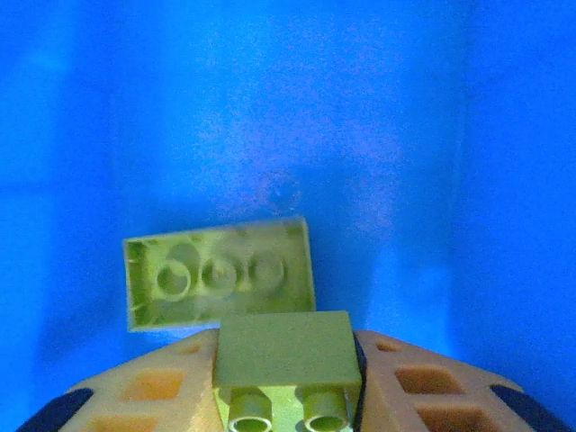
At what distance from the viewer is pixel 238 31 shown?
0.123m

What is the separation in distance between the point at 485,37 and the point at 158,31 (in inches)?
4.33

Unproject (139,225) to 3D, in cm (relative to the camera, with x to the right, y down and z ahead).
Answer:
(-5.3, 0.3, 13.0)

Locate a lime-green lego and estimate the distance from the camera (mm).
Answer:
(283, 361), 76 mm

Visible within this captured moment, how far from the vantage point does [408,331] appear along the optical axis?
0.124m

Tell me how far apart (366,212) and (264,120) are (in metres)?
0.048

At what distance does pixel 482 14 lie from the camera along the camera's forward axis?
112 mm

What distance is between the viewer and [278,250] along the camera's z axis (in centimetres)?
11.5

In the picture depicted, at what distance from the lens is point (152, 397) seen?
0.235 ft

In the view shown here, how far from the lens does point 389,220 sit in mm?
122

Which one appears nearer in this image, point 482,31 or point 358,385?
point 358,385

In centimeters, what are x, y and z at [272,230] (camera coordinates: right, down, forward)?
(-0.4, 0.4, 11.5)

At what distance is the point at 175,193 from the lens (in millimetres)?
128

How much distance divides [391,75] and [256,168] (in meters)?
0.056

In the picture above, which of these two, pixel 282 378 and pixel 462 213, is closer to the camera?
pixel 282 378

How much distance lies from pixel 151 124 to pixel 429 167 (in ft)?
0.326

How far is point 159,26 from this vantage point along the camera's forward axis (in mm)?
125
